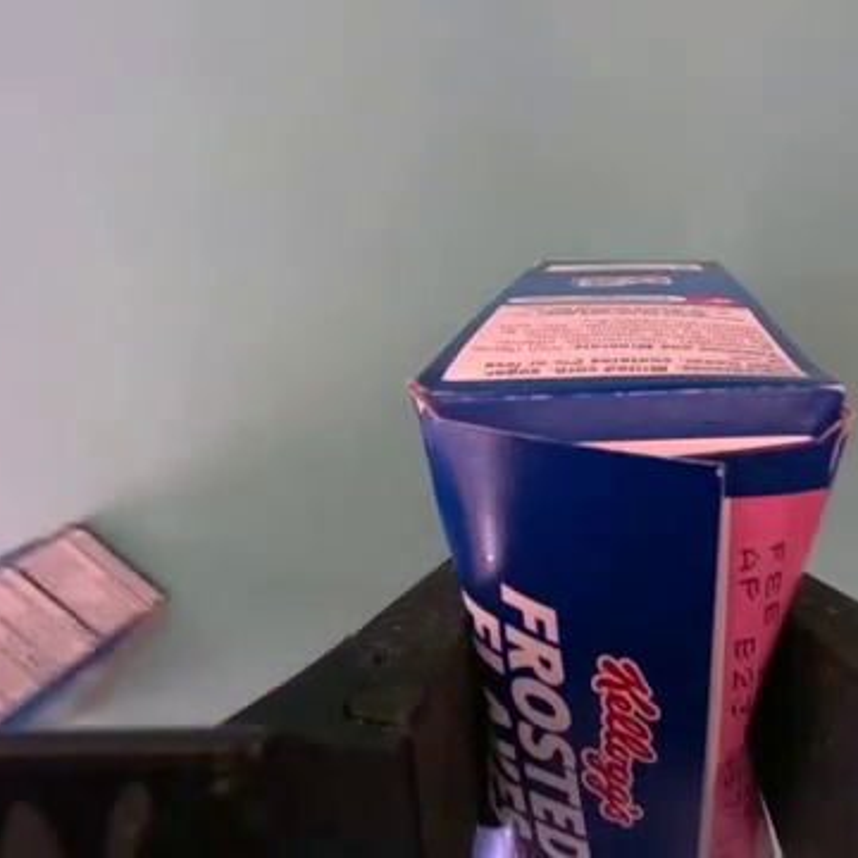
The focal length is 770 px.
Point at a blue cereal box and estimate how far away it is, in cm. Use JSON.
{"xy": [632, 415], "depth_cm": 6.4}
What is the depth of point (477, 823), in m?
0.09
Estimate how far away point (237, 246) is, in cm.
23.6
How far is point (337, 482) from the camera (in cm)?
25.1
